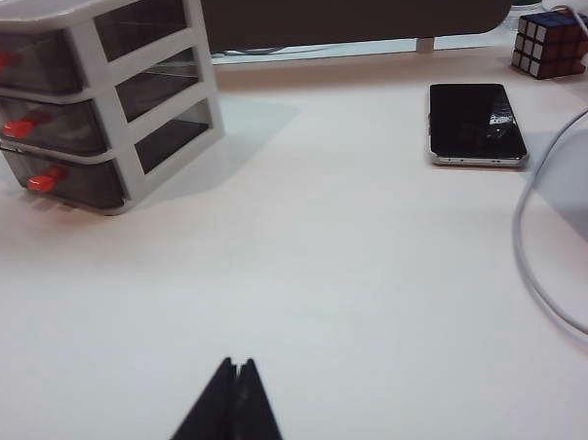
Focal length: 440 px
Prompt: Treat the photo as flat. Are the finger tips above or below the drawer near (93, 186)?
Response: below

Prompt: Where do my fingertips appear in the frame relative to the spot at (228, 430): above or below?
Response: above

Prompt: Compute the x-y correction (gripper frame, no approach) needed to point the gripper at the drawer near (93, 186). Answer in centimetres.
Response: 14.8 left, then 9.3 down

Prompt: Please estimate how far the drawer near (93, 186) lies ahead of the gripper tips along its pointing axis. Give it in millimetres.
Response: 248

